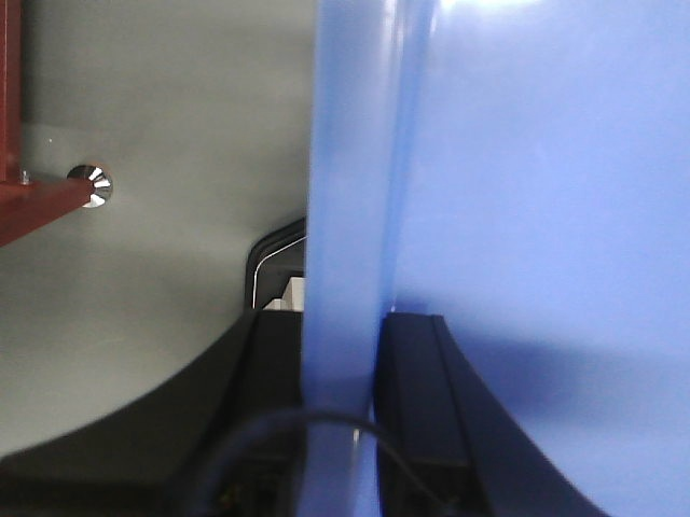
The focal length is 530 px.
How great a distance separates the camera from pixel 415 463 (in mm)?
74

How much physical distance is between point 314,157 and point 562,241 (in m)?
0.07

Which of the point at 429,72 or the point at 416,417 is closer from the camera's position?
the point at 416,417

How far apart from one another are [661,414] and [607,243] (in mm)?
59

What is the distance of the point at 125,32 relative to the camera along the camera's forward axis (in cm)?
106.5

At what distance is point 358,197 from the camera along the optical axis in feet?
0.32

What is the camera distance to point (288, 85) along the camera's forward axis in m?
1.00

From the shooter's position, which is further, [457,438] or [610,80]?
[610,80]

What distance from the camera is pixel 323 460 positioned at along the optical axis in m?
0.11

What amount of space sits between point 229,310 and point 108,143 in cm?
41.9

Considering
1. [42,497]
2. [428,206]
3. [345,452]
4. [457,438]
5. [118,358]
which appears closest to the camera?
[42,497]

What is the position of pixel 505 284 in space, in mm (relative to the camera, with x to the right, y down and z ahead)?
(44, 13, 136)

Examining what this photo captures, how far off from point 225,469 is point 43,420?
1.20 meters

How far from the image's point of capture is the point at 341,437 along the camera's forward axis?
0.11 metres

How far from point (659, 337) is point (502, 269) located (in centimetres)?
5.0

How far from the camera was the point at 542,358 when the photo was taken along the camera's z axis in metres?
0.14

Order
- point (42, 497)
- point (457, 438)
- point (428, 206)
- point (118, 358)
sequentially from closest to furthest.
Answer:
point (42, 497) < point (457, 438) < point (428, 206) < point (118, 358)

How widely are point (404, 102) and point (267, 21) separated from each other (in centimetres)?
99.6

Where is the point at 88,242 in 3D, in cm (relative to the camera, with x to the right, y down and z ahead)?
(-44.6, 1.6, 98.0)

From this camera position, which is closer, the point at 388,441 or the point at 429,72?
the point at 388,441

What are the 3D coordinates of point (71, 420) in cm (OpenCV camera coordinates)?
(-53.7, 38.5, 110.5)

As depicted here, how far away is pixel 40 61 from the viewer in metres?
1.10

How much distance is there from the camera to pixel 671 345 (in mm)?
146
